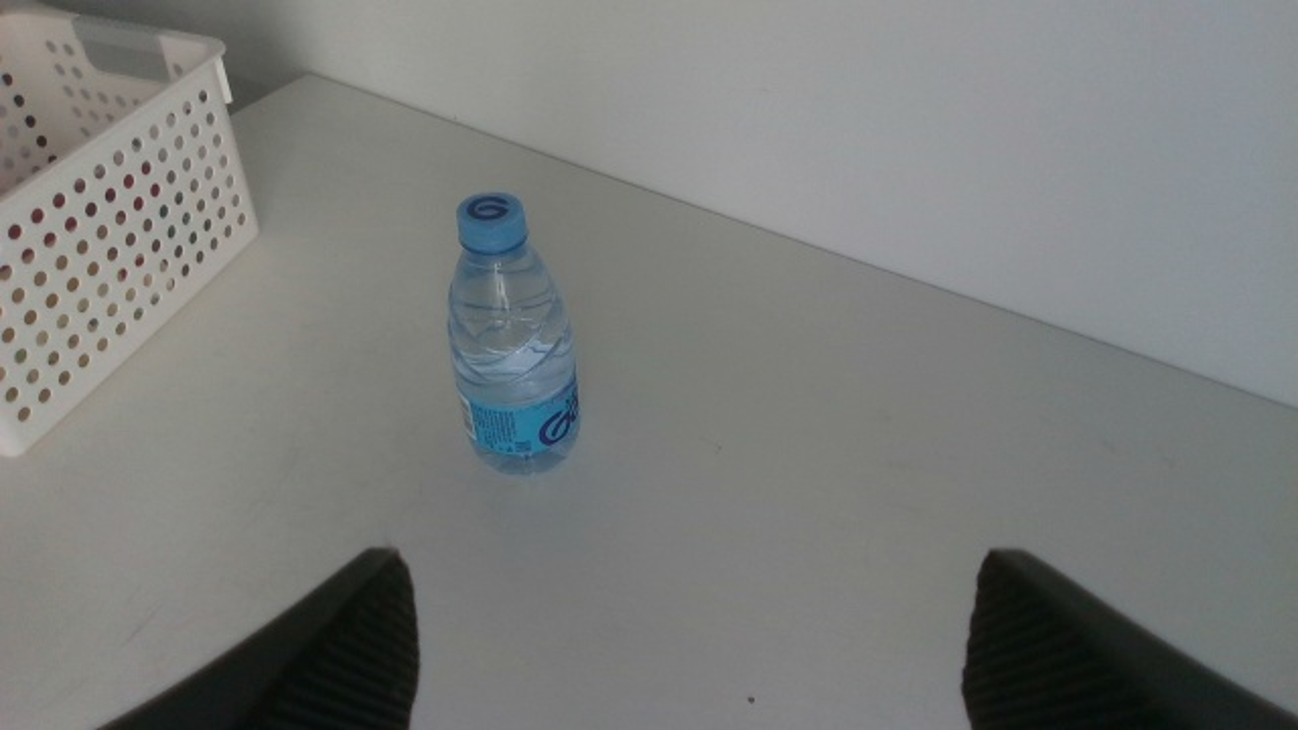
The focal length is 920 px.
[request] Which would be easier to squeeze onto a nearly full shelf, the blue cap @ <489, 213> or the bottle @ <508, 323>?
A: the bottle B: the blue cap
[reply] B
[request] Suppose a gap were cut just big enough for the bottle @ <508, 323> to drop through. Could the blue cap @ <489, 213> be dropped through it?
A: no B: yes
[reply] B
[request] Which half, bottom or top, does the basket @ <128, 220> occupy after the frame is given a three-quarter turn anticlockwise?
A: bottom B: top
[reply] B
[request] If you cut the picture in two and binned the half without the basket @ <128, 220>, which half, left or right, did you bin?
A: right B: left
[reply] A
